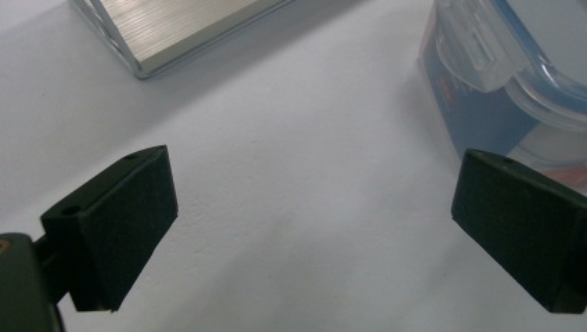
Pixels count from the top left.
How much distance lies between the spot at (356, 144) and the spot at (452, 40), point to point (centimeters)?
about 6.4cm
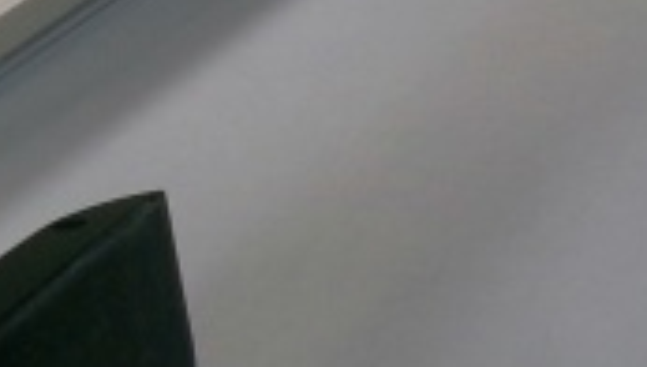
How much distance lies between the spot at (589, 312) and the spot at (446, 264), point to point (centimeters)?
about 3.1cm
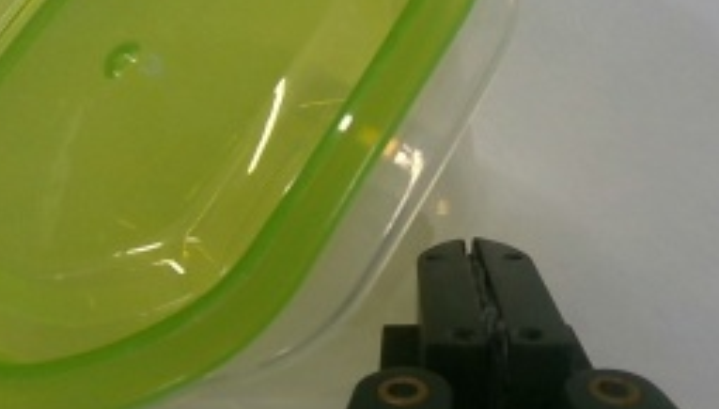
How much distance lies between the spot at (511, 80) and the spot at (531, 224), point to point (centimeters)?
about 3.6cm
